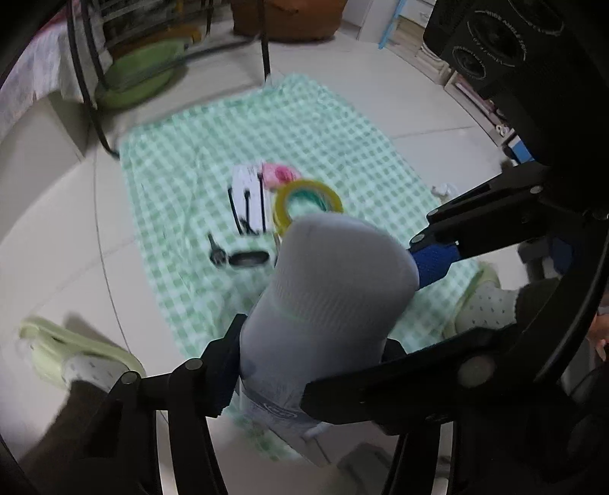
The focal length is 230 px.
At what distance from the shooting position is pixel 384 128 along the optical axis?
561 millimetres

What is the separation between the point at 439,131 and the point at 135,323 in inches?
39.61

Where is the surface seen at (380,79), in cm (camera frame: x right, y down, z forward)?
(28.2, -65.9, 65.6)

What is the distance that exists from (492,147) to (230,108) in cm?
113.7

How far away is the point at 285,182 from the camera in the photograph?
0.424 m

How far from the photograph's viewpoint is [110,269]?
1.035 ft

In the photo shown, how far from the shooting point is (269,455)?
300mm

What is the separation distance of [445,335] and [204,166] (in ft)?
1.922

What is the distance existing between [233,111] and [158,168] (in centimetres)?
20.2

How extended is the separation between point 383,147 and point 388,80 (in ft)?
1.478

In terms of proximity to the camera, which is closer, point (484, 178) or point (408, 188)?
point (408, 188)

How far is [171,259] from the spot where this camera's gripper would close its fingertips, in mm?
313

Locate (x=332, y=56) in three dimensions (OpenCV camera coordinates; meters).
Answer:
(0.107, -0.751, 0.636)

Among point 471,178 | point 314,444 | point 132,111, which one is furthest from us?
point 471,178

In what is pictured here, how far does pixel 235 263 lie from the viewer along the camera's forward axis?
372 millimetres

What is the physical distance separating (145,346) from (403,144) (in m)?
0.756

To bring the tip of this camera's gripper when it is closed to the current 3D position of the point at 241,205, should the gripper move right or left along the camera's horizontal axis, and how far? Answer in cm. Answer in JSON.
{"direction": "left", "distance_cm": 11.0}

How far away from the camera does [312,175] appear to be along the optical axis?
451mm

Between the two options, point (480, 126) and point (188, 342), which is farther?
point (480, 126)

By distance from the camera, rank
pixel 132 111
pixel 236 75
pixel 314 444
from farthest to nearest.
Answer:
pixel 236 75
pixel 132 111
pixel 314 444

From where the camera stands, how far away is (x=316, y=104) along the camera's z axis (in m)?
0.502

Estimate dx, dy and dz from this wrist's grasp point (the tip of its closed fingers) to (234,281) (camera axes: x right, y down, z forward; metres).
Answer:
(-0.112, 0.006, 0.233)

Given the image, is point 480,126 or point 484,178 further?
point 480,126

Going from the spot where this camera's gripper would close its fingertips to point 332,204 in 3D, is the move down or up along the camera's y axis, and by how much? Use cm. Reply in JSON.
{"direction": "up", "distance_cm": 12.9}

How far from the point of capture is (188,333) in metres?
0.329

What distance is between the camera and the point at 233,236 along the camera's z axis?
1.260 ft

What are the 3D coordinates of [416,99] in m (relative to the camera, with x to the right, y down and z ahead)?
(0.429, -0.600, 0.676)
